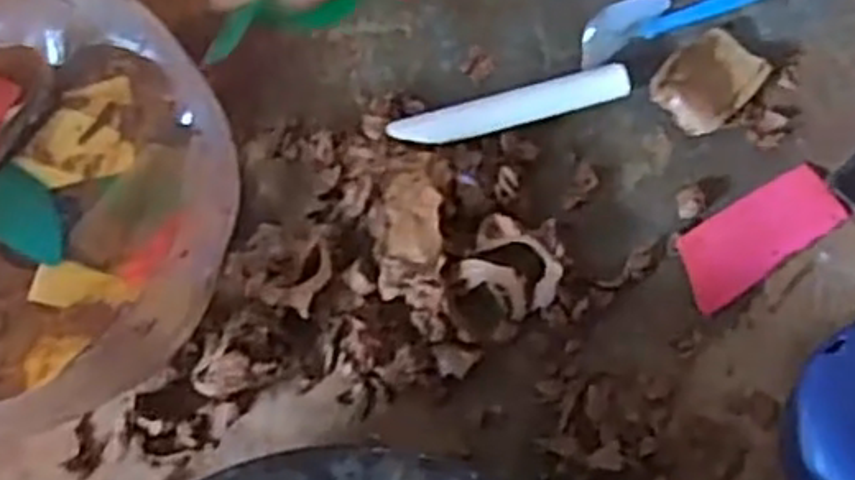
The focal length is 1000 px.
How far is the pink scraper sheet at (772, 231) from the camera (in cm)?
61.2
